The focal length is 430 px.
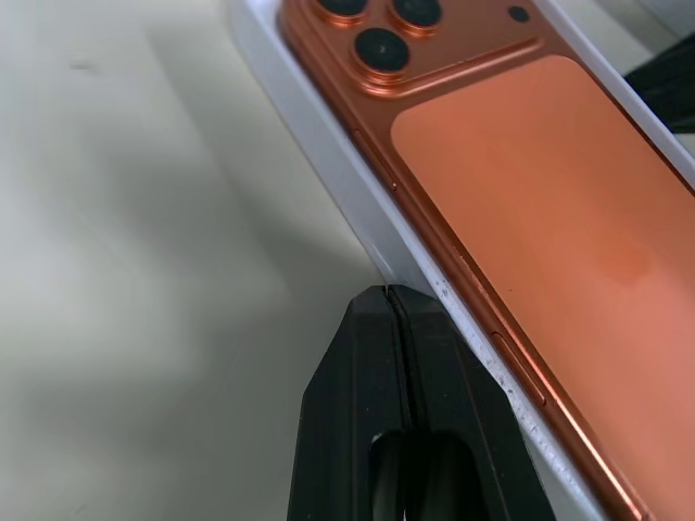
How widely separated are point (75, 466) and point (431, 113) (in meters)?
0.107

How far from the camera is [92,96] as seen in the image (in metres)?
0.114

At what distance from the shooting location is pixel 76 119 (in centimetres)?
11.0

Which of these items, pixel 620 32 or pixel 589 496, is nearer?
pixel 589 496

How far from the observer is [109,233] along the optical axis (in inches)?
4.01

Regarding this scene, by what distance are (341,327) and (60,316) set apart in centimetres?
6.4

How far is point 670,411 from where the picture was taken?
0.086m

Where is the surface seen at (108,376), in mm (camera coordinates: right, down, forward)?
(-51, 24, 91)

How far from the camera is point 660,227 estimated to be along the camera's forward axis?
103mm

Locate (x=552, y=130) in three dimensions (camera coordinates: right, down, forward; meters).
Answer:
(0.051, -0.033, 0.107)

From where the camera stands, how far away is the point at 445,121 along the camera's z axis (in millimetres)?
100

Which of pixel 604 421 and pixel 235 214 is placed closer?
pixel 604 421

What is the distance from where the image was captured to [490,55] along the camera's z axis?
10.9 cm

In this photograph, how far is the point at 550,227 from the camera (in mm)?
96

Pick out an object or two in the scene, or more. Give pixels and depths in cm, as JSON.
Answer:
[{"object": "white box", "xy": [327, 162], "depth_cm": 10.7}]

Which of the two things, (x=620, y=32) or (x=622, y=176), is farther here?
(x=620, y=32)

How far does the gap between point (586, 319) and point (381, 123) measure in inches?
2.42

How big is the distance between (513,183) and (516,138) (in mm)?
13
